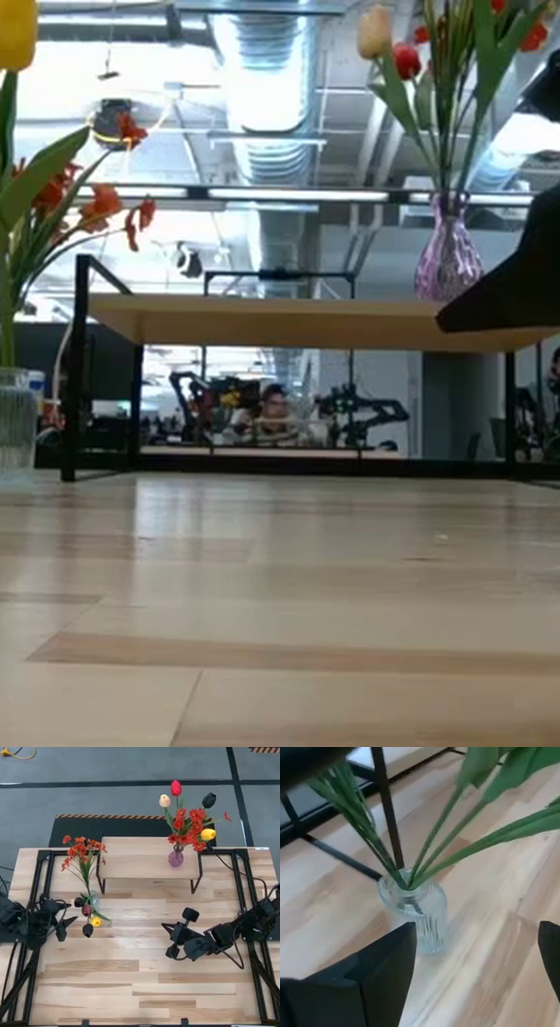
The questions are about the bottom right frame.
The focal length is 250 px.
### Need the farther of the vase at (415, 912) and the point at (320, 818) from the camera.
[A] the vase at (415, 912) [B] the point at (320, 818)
[B]

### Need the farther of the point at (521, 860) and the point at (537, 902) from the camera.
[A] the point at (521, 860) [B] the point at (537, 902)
[A]

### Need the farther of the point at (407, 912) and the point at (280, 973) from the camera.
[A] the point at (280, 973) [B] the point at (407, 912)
[A]

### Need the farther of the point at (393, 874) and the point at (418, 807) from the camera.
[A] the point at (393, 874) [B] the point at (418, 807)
[B]

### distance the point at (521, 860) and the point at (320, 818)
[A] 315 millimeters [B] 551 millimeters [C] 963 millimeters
[A]

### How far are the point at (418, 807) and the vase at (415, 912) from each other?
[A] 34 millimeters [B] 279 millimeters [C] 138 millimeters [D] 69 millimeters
[B]

